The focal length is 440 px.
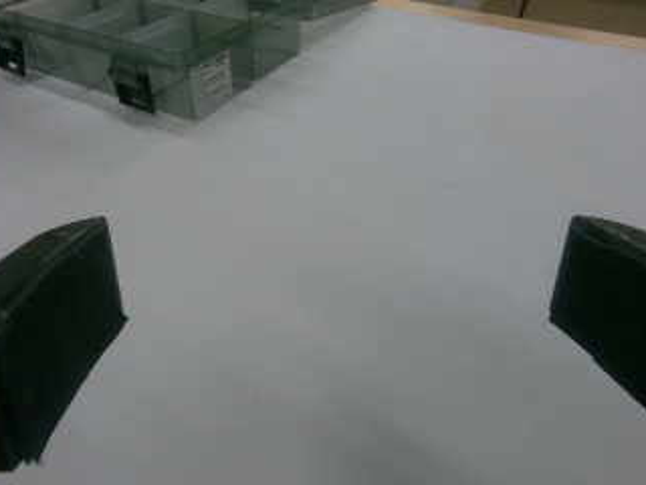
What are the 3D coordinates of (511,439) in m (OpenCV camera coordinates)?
(0.057, 0.060, 0.135)

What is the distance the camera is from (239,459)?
0.420 feet

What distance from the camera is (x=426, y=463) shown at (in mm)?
129

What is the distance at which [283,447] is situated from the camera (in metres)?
0.131

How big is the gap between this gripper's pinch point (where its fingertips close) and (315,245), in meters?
0.080

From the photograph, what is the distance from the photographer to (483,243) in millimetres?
195

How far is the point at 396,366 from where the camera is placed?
151 mm

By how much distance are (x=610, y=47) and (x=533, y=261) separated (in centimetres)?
26.5

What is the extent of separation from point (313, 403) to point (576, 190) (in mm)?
170

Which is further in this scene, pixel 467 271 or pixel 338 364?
pixel 467 271

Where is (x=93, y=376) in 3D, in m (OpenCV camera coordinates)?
(-0.078, 0.046, 0.145)

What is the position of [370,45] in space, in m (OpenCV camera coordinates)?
(0.038, -0.158, 0.353)

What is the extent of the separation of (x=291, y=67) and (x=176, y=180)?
0.148 m

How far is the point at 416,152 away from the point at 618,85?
16.9cm

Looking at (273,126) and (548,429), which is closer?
(548,429)

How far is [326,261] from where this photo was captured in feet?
0.609

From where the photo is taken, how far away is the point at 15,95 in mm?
284

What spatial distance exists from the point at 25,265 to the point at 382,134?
0.726ft

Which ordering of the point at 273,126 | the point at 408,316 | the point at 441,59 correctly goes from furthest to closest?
the point at 441,59, the point at 273,126, the point at 408,316

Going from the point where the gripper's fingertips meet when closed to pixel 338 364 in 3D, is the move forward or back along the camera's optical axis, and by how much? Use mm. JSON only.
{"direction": "forward", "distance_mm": 39}

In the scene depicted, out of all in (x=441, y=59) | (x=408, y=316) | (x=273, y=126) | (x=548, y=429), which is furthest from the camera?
(x=441, y=59)

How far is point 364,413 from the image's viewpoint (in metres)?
0.139

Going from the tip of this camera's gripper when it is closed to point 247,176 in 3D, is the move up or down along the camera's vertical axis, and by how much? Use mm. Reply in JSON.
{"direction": "up", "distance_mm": 41}

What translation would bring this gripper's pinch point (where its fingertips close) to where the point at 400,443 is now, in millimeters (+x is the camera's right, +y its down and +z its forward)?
(19, 54, 20)

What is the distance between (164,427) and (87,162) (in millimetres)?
161

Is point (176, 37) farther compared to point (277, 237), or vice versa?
point (176, 37)

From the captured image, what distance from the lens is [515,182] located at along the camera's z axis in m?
0.226
